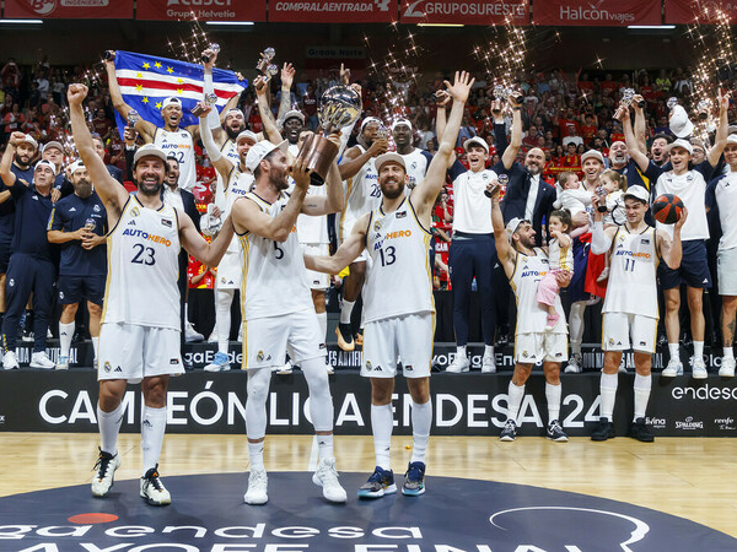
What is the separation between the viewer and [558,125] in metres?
22.0

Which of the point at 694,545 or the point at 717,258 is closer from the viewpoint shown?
the point at 694,545

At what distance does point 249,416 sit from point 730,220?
621cm

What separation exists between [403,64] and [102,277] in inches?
684

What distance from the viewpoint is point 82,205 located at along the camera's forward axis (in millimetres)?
9568

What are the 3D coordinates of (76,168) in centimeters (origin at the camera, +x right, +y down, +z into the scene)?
(-322, -119, 956)

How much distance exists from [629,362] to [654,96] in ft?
51.3

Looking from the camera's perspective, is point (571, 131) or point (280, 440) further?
point (571, 131)

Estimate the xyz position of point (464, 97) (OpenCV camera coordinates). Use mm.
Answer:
(738, -1367, 6478)

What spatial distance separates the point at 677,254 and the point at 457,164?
9.34 ft

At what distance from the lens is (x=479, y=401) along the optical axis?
31.1 feet

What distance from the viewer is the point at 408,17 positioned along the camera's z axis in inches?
817

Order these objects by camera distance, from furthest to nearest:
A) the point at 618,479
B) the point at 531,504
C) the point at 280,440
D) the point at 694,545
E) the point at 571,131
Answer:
the point at 571,131
the point at 280,440
the point at 618,479
the point at 531,504
the point at 694,545

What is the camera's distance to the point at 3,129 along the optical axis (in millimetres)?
21046

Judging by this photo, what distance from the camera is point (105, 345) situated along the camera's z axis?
239 inches

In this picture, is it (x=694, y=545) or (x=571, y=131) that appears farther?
(x=571, y=131)

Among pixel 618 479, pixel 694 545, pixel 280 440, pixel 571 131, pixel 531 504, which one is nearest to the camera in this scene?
pixel 694 545

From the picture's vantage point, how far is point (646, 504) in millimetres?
6194

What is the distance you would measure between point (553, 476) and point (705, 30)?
64.9ft

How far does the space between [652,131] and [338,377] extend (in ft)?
51.6

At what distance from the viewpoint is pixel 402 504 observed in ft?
19.8

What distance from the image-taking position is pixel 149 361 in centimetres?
612

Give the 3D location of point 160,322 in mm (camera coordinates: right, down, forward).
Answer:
(-1485, 329, 6149)
